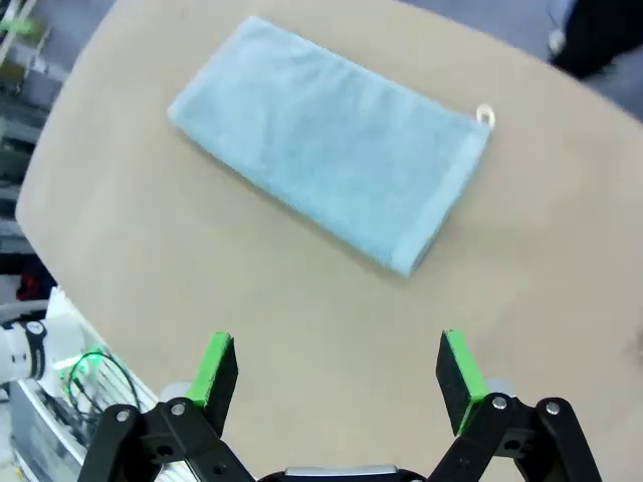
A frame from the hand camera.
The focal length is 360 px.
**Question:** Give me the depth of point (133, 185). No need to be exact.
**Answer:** 460 mm

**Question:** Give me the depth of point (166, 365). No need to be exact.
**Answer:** 425 mm

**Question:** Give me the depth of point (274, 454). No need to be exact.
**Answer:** 375 mm

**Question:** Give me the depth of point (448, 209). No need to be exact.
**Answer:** 331 mm

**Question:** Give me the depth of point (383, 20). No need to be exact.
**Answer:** 368 mm

